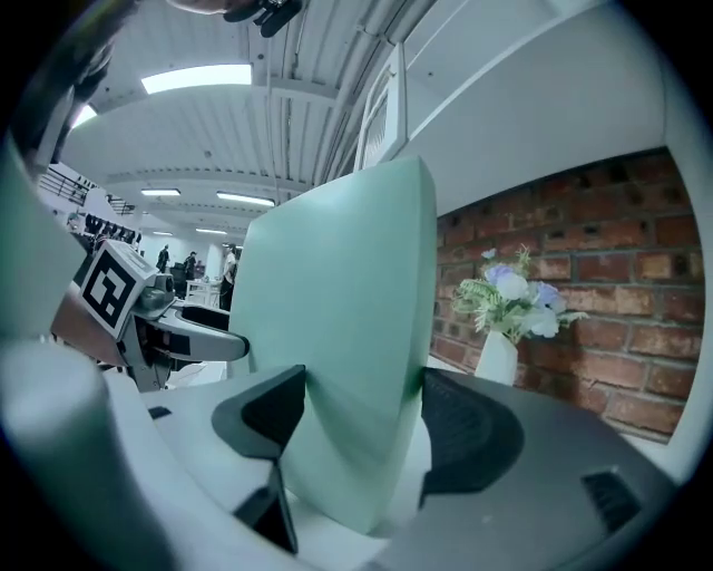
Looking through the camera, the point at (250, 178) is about 98.5 inches away.
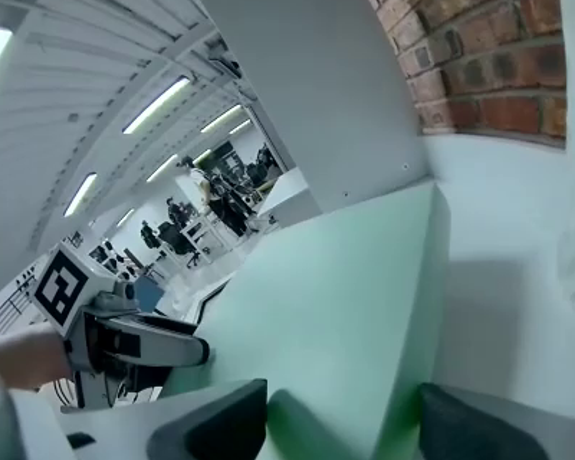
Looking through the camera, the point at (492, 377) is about 3.0 inches away.
